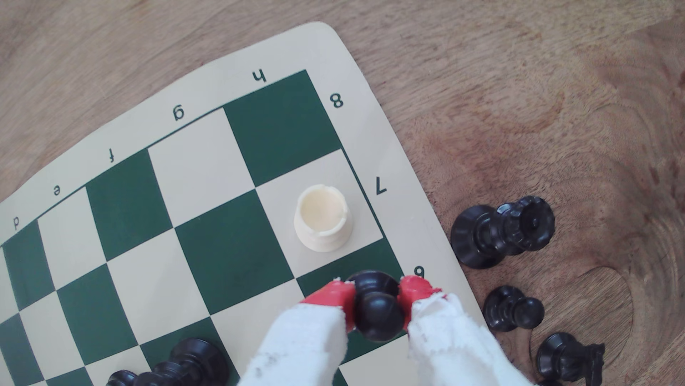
the black pawn at (378, 308) depth estimate = 0.112 m
the spot at (32, 172) depth estimate = 0.160 m
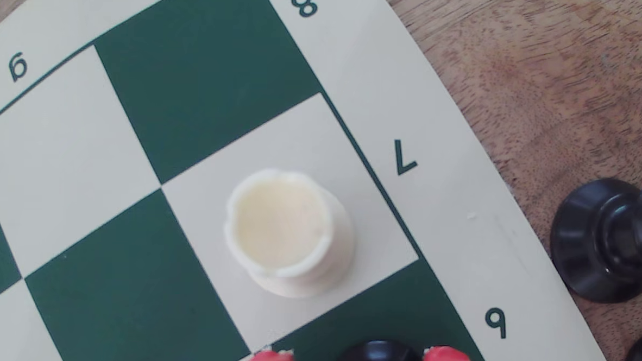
the chess mat at (481, 245) depth estimate = 0.125 m
the white rook at (289, 233) depth estimate = 0.096 m
